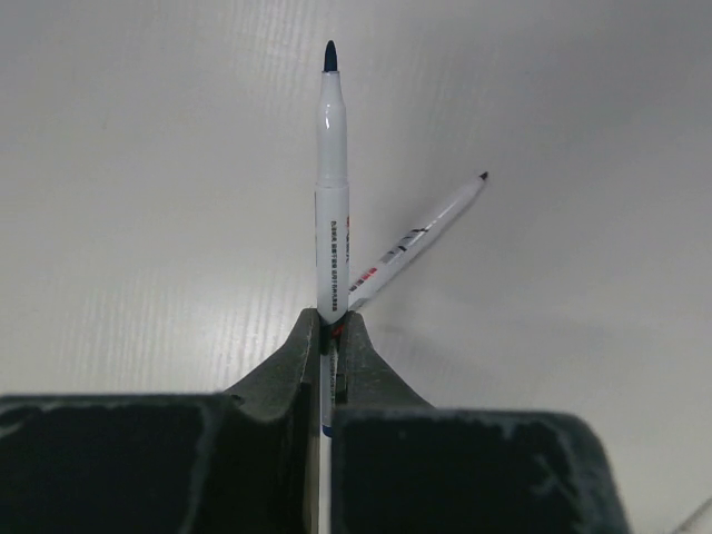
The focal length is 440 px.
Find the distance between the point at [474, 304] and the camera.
Estimated at 21.2 centimeters.

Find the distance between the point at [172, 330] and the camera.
Estimated at 22.8 centimeters.

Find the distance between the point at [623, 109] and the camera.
Estimated at 19.2 centimeters.

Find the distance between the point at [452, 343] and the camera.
Estimated at 21.7 centimeters.

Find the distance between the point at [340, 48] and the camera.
Estimated at 19.7 centimeters.

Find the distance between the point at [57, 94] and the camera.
Estimated at 21.2 centimeters.

